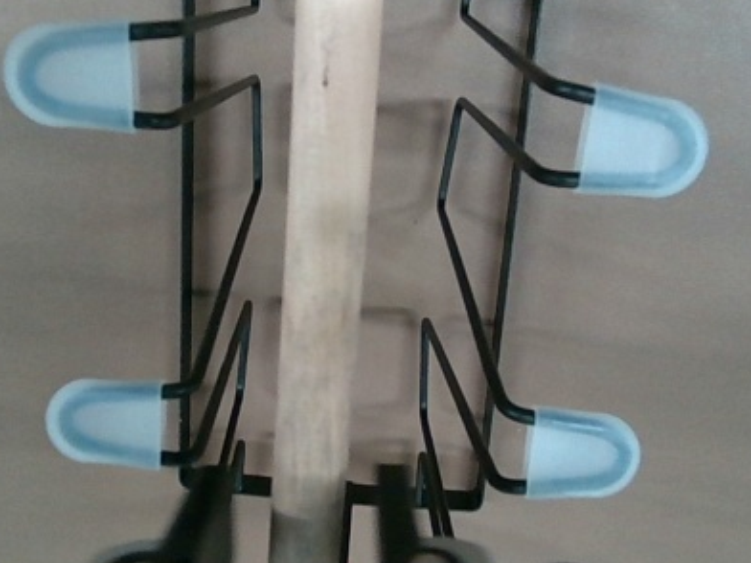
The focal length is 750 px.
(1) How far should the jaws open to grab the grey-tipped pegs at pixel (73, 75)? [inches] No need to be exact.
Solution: Looks like 1 in.
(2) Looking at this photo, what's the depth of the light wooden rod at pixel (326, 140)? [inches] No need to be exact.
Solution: The depth is 5 in.
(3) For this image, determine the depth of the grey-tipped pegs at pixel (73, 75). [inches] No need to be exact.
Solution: Close to 5 in.
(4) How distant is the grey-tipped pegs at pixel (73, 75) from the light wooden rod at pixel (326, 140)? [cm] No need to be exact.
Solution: It's about 5 cm.
